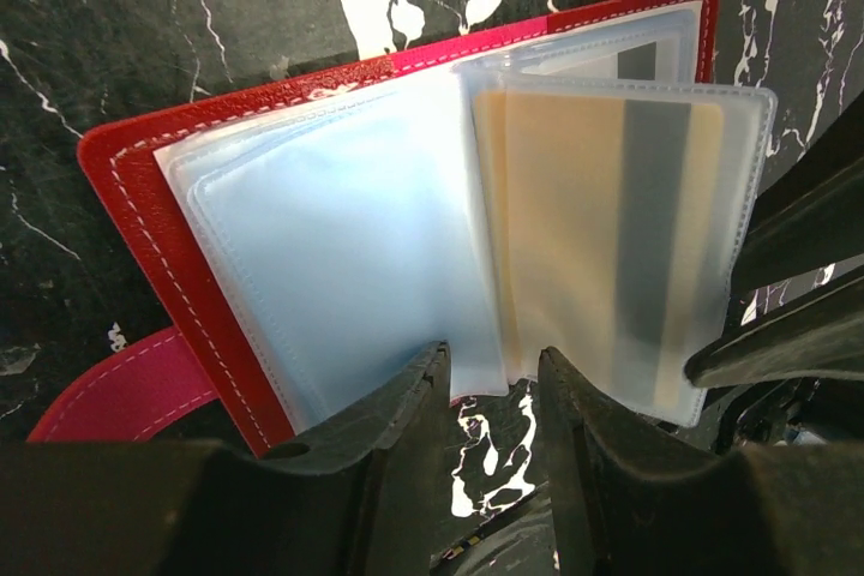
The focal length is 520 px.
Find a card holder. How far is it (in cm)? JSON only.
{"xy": [489, 207], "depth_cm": 13.6}
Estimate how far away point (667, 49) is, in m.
0.146
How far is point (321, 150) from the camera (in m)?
0.104
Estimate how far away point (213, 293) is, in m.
0.103
